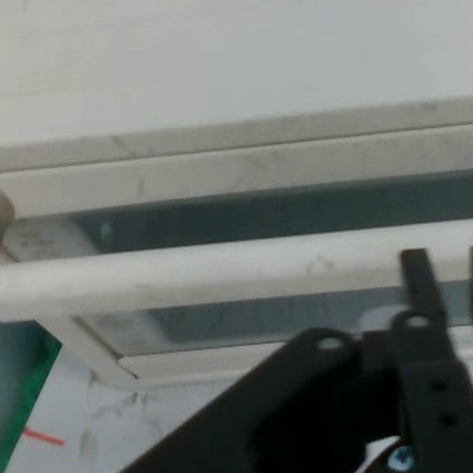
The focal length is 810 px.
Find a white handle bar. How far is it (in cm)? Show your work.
Position in the image: (199, 278)
Endpoints: (360, 230), (366, 289)
Size in pixels = sqrt((366 - 360)^2 + (289 - 230)^2) = 59 px
Real size: about 2.1 cm
Depth = focal length * real size / size in pixels = 810 * 2.1 / 59 = 28.8 cm
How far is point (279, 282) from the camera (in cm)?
28.1
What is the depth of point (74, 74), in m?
0.303
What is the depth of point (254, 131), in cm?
28.6
